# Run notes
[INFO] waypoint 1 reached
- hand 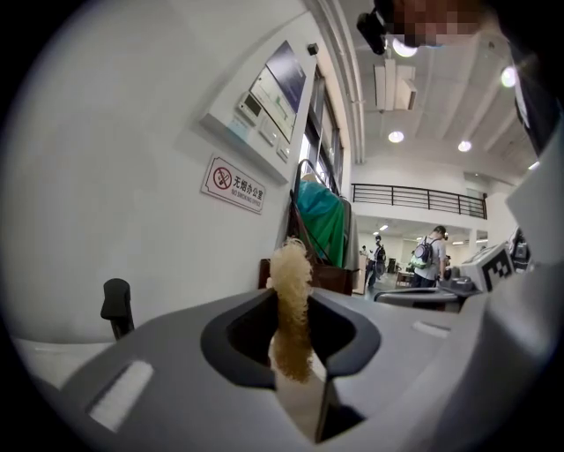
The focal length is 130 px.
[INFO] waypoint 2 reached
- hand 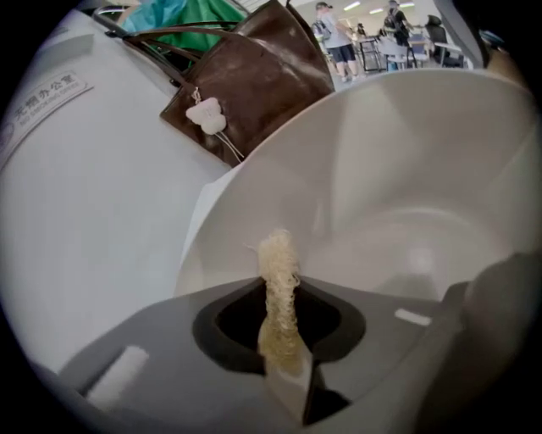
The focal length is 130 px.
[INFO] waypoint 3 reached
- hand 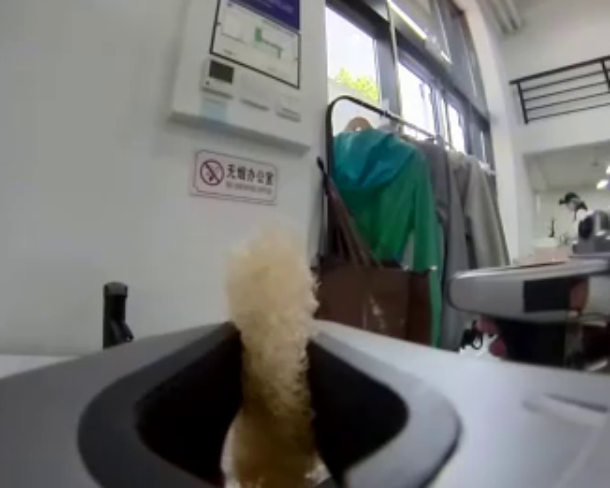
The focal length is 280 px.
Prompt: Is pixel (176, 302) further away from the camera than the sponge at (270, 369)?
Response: Yes.

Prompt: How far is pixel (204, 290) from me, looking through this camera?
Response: About 65.4 centimeters.

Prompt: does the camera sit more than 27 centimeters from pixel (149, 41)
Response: Yes.

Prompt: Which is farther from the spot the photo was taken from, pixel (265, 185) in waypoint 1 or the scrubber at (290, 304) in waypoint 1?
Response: Pixel (265, 185) in waypoint 1.

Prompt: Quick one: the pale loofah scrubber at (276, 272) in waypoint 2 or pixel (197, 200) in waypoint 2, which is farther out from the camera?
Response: Pixel (197, 200) in waypoint 2.

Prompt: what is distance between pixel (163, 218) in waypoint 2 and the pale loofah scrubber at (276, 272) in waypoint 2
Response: About 20.4 centimeters.

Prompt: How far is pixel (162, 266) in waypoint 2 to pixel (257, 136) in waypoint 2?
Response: About 30.7 centimeters.

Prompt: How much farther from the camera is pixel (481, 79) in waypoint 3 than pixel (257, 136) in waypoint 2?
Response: 319.9 centimeters.

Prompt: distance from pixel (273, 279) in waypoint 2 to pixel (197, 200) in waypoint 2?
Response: About 23.0 centimeters.

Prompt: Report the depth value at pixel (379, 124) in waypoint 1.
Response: About 359.5 centimeters.

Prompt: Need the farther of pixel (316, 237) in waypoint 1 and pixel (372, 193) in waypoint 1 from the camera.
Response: Pixel (372, 193) in waypoint 1.

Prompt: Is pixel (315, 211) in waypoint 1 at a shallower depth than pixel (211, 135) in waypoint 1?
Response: No.

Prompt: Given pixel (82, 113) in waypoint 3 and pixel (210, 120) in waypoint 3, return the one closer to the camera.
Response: Pixel (82, 113) in waypoint 3.

